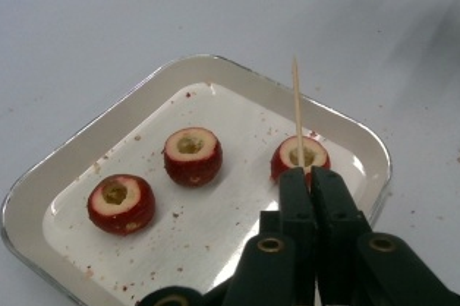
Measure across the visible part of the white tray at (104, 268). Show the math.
True size ≈ 15.2 cm
Opposite edges: (52, 284), (292, 94)
Apparent size = sqrt((292 - 52)^2 + (284 - 94)^2) = 306 px
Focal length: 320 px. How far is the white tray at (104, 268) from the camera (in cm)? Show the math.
Depth = focal length * true size / apparent size = 320 * 15.2 / 306 = 15.9 cm
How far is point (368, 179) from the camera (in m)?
0.179
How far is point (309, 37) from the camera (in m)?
0.253
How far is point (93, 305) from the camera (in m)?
0.126
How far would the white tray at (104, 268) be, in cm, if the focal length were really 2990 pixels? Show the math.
Depth = focal length * true size / apparent size = 2990 * 15.2 / 306 = 148.5 cm
